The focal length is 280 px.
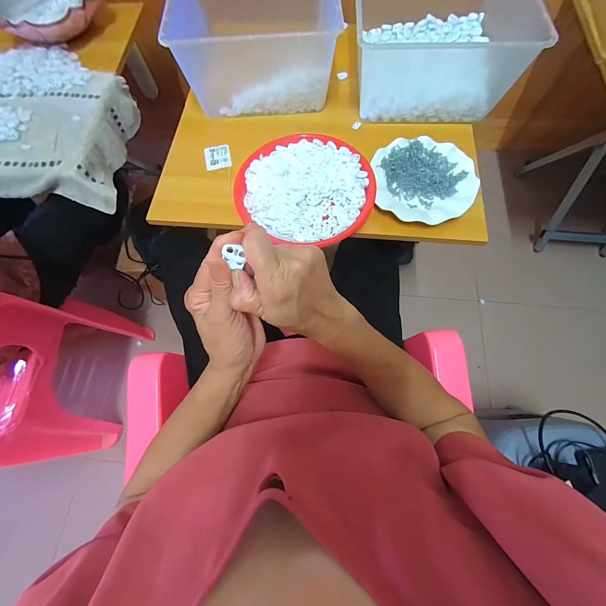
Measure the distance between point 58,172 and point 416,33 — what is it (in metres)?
0.77

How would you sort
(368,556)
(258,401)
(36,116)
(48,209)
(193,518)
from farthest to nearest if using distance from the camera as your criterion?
1. (48,209)
2. (36,116)
3. (258,401)
4. (193,518)
5. (368,556)

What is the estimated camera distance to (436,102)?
51.6 centimetres

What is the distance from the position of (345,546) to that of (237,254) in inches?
8.58

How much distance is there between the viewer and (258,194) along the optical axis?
0.47 metres

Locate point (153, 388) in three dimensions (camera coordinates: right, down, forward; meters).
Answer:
(-0.215, 0.123, 0.400)

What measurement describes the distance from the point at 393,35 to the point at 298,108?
0.27 m

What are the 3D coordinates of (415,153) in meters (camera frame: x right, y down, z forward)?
(0.201, -0.267, 0.496)

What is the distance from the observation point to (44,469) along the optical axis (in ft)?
4.78

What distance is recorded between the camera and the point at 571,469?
464 millimetres

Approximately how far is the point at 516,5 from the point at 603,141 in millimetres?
484

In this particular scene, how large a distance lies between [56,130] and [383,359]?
2.530 ft

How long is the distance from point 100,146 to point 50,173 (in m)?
0.11

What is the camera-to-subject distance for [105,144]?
59.3 centimetres

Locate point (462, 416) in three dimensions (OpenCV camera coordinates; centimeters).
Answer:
(17.5, 12.4, 30.5)

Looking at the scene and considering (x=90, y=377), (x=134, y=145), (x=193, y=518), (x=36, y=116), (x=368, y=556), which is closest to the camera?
(x=368, y=556)

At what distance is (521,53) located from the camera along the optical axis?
1.424 ft

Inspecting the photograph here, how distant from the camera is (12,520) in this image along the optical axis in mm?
1355

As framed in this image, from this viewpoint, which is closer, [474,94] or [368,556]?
[368,556]

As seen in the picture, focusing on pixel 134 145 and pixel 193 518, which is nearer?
pixel 193 518

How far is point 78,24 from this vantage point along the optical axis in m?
0.62

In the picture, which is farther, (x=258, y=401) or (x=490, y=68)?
(x=490, y=68)

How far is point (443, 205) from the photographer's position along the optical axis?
1.524 feet
